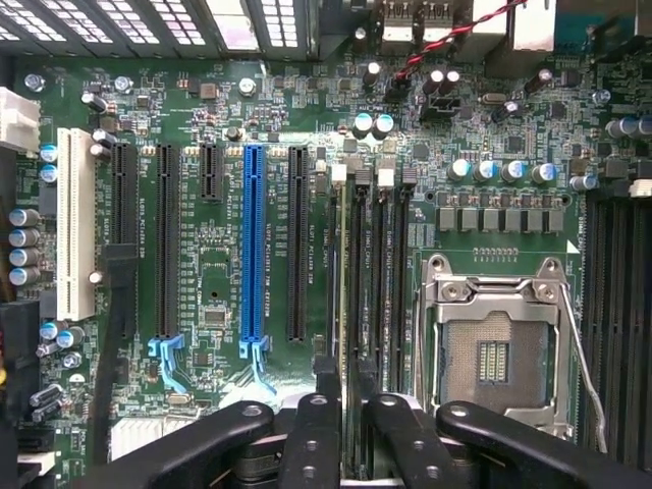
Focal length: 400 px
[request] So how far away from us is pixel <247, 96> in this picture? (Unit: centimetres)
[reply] 19.1 centimetres
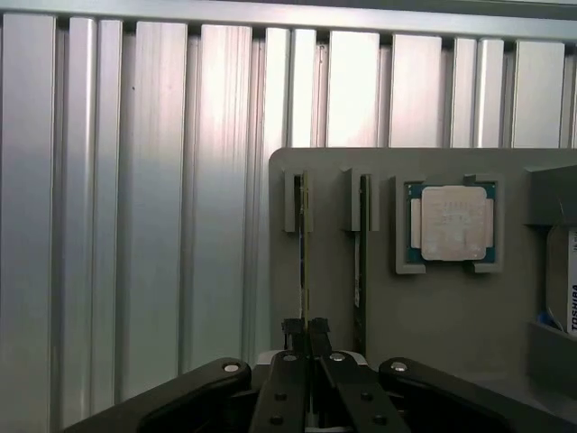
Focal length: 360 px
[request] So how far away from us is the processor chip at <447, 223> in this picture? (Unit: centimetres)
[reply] 20.4 centimetres
